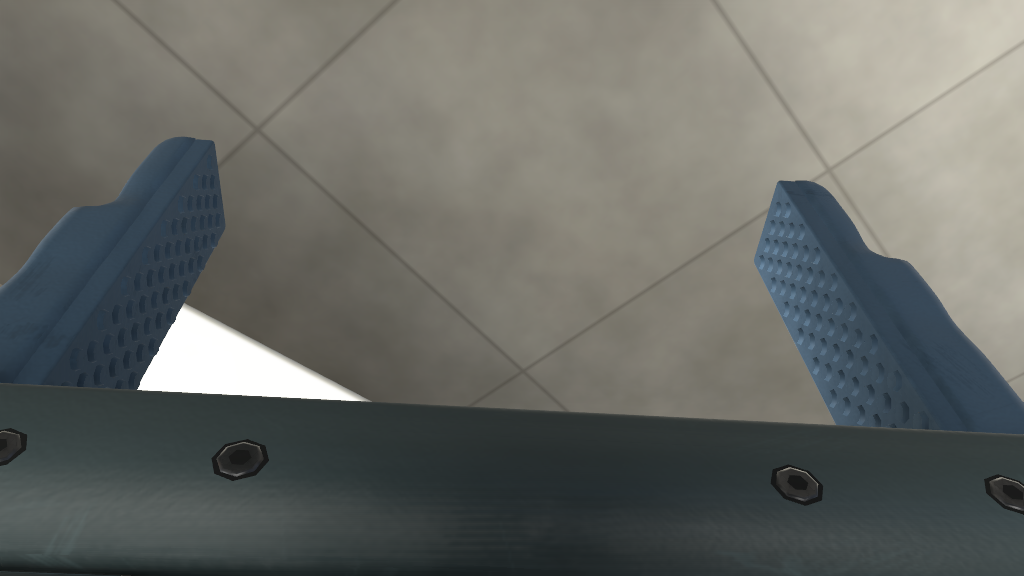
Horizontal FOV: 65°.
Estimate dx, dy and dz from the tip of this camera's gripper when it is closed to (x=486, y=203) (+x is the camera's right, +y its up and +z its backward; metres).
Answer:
(-0.036, 0.112, -1.058)

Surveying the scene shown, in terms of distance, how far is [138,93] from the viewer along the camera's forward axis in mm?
1112

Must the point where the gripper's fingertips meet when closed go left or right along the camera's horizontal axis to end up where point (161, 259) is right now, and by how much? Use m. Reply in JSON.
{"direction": "left", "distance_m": 0.054}

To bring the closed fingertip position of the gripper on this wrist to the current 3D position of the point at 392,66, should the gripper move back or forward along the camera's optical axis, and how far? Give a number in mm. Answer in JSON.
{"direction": "forward", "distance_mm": 935}

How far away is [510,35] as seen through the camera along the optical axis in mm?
1078

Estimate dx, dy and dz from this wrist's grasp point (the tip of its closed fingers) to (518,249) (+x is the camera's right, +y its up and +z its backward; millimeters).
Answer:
(13, 44, -1105)

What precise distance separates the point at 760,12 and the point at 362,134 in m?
0.575

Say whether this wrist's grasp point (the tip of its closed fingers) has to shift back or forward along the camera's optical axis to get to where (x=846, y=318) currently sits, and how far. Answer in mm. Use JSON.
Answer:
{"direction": "back", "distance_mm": 36}

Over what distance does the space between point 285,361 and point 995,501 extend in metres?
0.368

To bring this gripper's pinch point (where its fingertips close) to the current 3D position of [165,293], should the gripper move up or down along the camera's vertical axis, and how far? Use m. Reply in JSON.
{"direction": "down", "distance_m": 0.018}

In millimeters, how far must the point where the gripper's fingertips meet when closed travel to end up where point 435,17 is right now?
968

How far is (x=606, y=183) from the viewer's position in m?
1.206

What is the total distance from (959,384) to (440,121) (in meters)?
1.079

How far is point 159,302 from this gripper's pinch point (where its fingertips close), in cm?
6.7

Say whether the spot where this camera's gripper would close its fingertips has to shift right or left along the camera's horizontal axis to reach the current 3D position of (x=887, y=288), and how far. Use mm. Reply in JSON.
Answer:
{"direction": "right", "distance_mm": 63}

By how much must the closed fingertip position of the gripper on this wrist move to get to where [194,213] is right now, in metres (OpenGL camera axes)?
(-0.055, -0.004, 0.018)

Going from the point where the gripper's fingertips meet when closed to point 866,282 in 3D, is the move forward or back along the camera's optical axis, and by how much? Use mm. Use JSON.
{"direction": "back", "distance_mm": 33}

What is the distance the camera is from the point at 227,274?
4.209ft

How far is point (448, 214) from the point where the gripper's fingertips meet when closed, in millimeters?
1076

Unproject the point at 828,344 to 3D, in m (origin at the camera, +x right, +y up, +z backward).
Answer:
(0.053, -0.010, -0.134)
